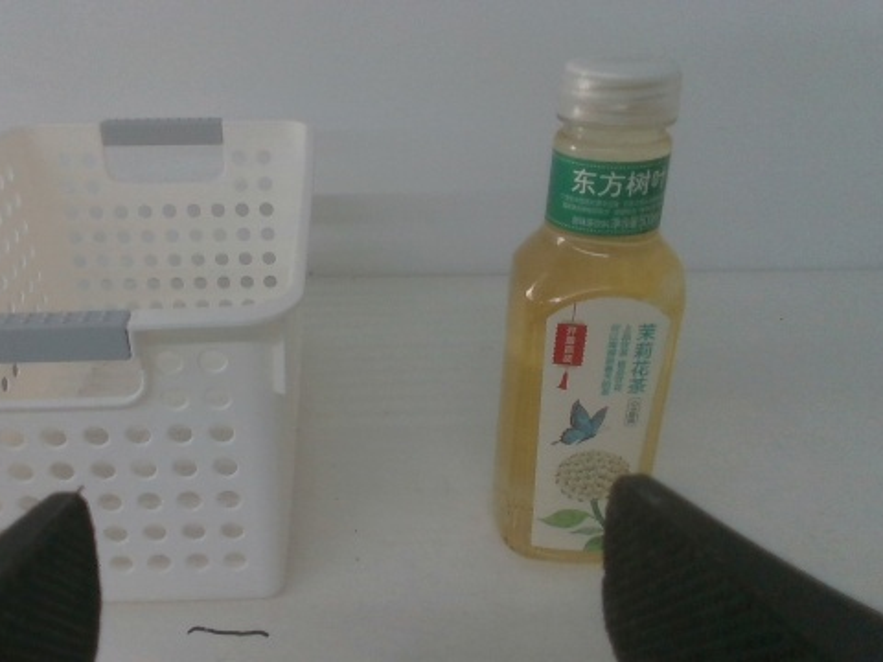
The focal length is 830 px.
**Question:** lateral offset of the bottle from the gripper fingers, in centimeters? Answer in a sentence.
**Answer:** The lateral move that lines the hand up with the bottle is 9 cm right.

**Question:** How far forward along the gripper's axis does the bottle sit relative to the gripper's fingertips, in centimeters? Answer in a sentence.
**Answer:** Ignoring sideways offset, the bottle is ahead of the fingertips along the tool axis by 18 cm.

